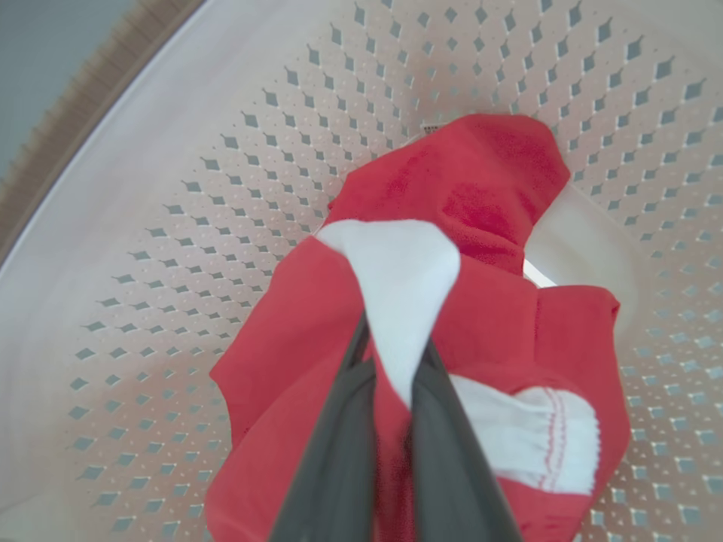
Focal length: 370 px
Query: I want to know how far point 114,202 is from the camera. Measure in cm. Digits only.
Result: 16.7
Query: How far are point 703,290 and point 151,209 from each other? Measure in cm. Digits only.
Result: 24.4
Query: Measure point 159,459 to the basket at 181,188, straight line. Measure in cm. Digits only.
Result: 14.6
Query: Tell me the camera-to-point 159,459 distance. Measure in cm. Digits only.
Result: 20.3
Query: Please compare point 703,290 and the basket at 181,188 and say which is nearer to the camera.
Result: point 703,290
